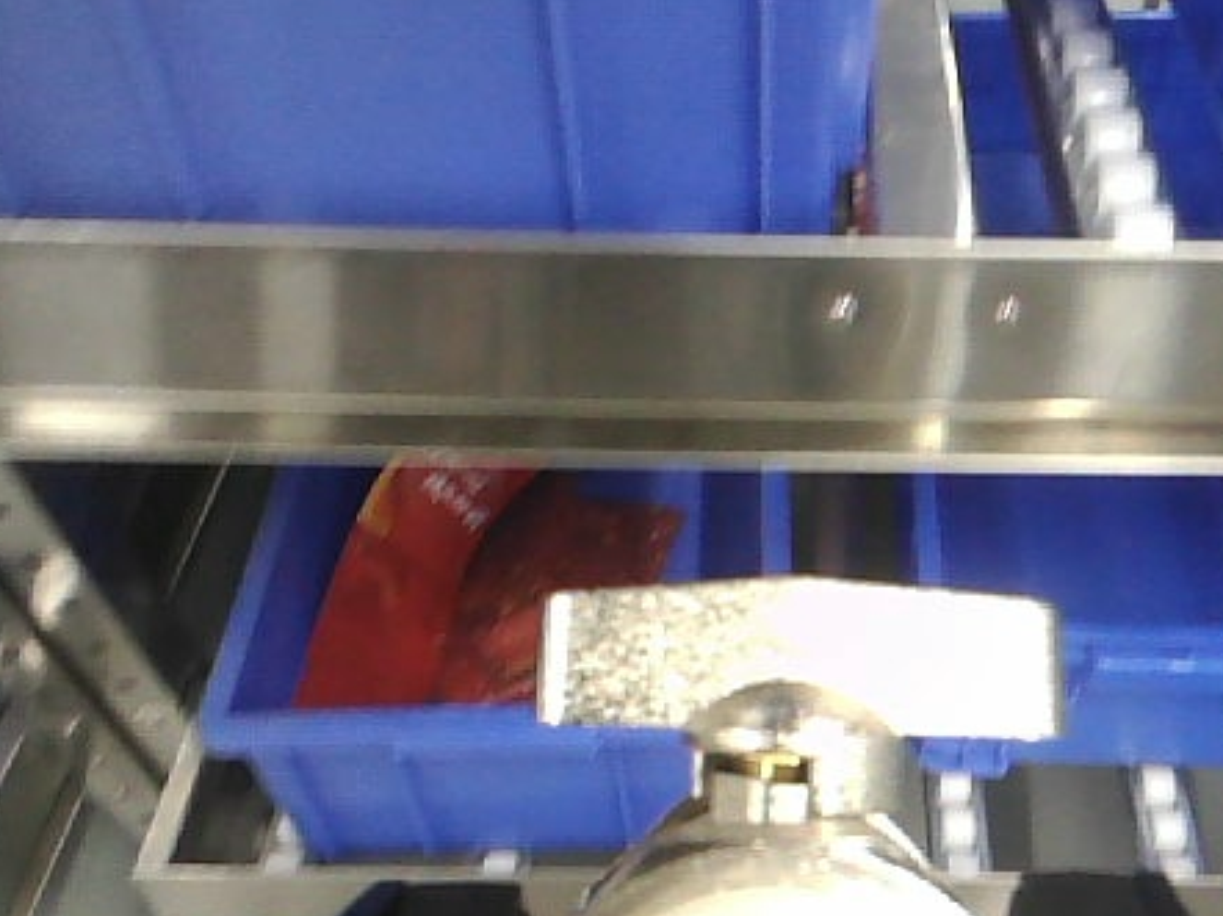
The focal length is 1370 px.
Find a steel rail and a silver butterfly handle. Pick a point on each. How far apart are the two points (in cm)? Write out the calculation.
Steel rail: pixel (778, 336), depth: about 50.0 cm
Silver butterfly handle: pixel (803, 662), depth: about 15.3 cm
Offset across the image: about 9.7 cm
Depth offset = 50.0 - 15.3 = 34.7 cm
Distance = sqrt(offset across the image^2 + depth offset^2) = sqrt(9.7^2 + 34.7^2) = 36.0 cm
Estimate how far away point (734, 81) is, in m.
0.45
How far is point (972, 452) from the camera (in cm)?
54.3
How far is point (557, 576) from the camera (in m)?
1.00
